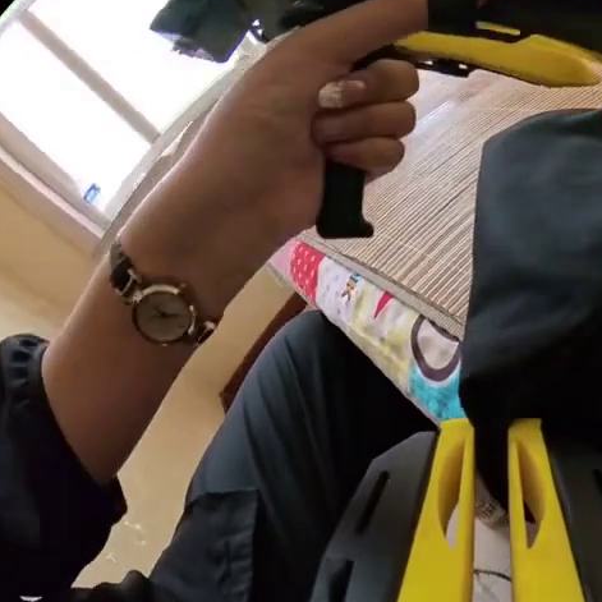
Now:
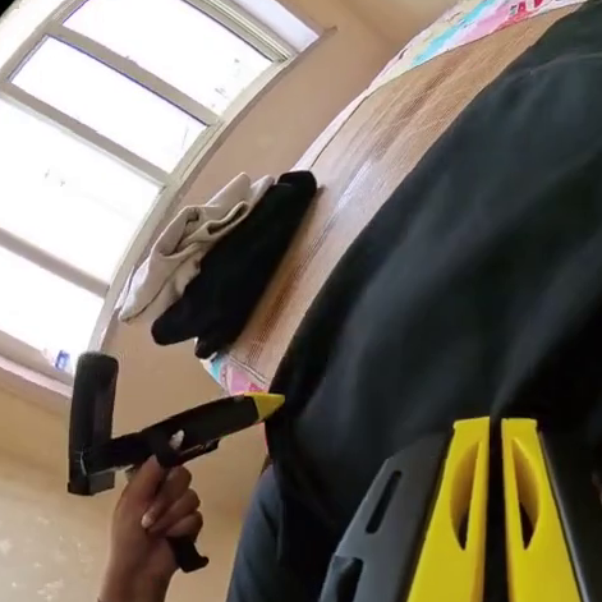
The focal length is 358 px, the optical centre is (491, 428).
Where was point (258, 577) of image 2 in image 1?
[277, 414]
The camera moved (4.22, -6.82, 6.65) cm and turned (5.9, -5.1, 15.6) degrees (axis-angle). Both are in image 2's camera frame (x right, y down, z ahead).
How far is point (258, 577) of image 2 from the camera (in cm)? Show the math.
In image 1: (277, 414)
Lens distortion: too large to triangulate
Depth ≈ 29.8 cm
